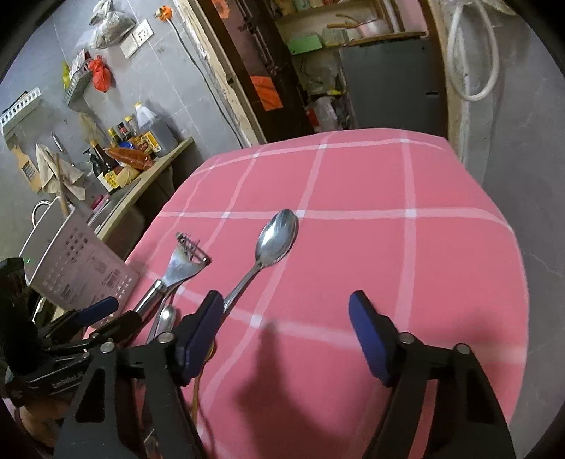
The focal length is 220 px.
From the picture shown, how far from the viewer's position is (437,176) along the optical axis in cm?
15.3

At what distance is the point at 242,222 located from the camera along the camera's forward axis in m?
0.229

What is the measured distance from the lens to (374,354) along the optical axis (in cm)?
7.4

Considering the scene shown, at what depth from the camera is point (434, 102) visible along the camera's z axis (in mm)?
669

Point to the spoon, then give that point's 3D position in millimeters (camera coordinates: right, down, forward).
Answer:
(268, 251), at (-12, 11, 178)

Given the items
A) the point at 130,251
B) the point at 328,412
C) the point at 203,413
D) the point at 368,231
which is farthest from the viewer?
the point at 130,251

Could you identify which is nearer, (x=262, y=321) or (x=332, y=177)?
(x=262, y=321)

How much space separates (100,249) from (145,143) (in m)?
0.763

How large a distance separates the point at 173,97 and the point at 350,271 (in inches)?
32.34

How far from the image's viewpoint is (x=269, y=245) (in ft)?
0.587

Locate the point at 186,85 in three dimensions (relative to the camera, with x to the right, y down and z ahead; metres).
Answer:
(-0.333, -0.518, 0.551)

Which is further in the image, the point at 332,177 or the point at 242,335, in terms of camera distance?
the point at 332,177

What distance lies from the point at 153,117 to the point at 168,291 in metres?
0.718

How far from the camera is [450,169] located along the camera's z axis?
151 mm

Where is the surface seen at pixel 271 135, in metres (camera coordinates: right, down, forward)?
(-0.050, -0.404, 0.786)

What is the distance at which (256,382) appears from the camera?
0.112 meters

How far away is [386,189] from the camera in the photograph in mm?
171

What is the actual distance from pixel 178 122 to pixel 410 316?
88.5 centimetres
